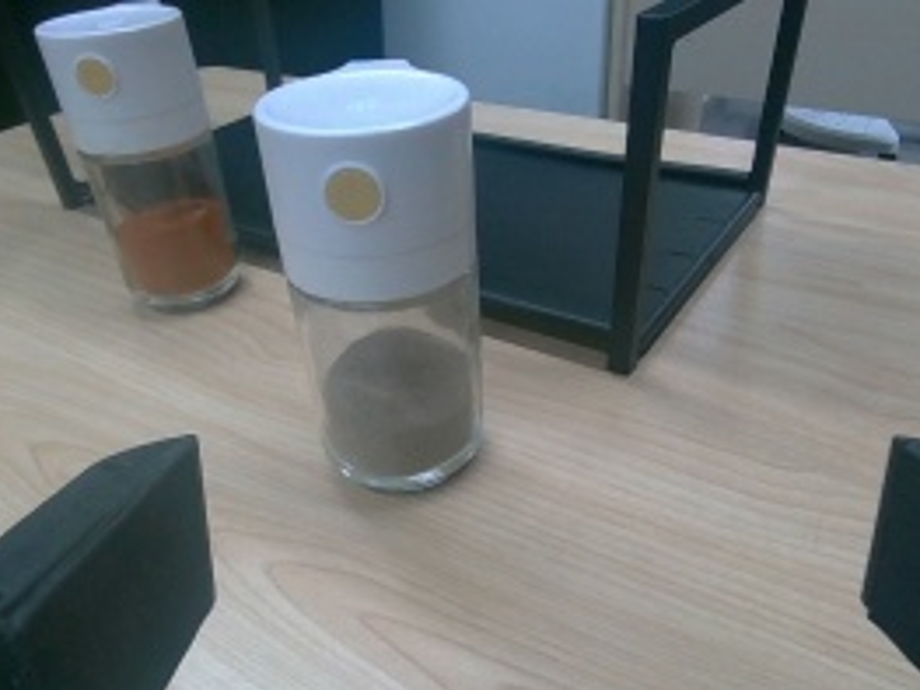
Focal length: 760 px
Determine whether the brown jar at (386, 264) is wider than 0.1 metres. Yes or no?
No

What is the true length of the brown jar at (386, 264), not its size in pixels?
0.141 metres

